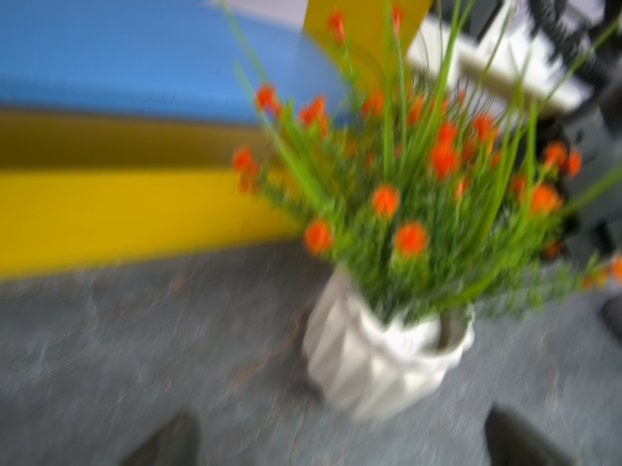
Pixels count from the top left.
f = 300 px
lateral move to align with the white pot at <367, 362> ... right: 1.7 centimeters
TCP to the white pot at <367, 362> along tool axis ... 5.6 centimeters
